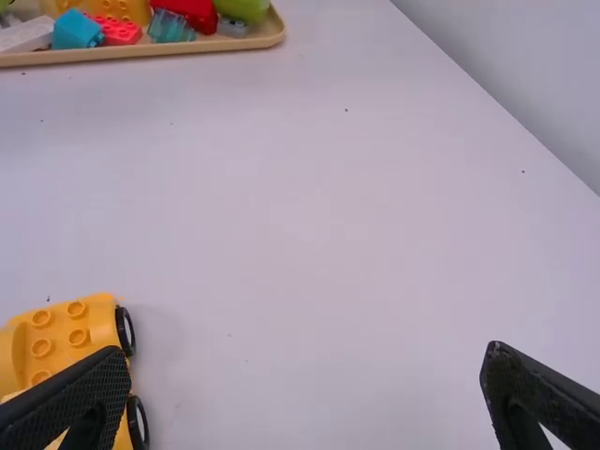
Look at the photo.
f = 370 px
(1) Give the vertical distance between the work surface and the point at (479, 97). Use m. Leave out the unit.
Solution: 0.000
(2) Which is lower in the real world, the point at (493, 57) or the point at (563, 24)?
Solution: point at (493, 57)
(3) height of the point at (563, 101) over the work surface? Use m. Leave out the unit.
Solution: 0.030
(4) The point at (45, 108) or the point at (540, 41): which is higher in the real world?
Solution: point at (540, 41)
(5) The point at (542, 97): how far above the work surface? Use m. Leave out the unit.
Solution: 0.021
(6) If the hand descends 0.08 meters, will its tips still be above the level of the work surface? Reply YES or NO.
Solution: YES
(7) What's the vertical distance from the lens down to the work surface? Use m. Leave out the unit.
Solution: 0.211
